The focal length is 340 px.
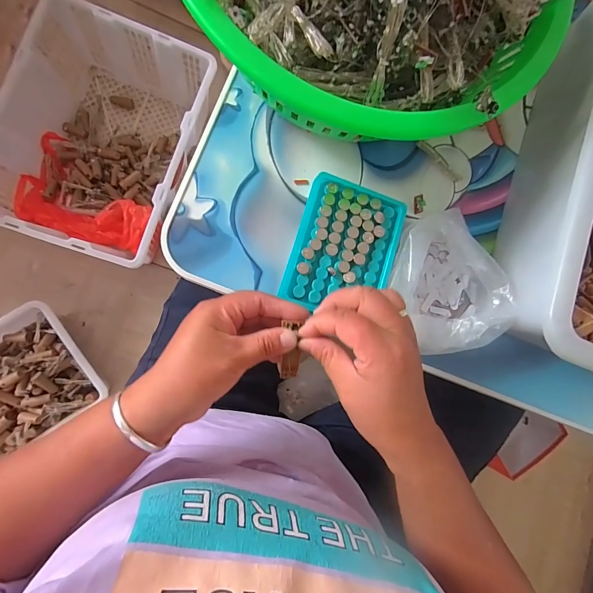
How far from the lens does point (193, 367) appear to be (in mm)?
240

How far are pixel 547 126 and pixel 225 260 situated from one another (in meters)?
0.37

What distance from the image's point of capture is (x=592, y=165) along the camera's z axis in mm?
258

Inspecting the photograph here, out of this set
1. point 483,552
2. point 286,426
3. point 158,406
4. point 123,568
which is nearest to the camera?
point 123,568

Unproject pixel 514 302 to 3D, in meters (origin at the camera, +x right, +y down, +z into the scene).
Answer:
(0.200, 0.005, 0.310)

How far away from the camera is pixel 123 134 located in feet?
2.61

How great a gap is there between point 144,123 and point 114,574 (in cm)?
90.2

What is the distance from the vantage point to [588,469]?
0.98m

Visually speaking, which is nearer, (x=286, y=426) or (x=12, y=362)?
(x=286, y=426)

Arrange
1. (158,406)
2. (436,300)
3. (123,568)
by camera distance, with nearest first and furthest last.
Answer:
1. (123,568)
2. (158,406)
3. (436,300)

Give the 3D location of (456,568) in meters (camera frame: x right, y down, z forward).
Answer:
(0.124, 0.210, 0.261)

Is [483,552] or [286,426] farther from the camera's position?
[286,426]

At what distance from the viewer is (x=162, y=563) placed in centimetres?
17.8

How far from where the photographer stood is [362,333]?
0.784 ft

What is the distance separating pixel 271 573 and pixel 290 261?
0.23 meters

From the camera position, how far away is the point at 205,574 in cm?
18.1

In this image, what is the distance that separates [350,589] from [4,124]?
34.99 inches

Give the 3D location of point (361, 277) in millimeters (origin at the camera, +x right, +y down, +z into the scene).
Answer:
(63, -19, 329)

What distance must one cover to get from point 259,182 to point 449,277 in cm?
22.3

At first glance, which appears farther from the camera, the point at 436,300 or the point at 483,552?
the point at 436,300

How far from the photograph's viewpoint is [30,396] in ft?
2.23

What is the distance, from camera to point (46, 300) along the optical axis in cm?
78.3

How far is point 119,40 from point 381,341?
2.827 ft
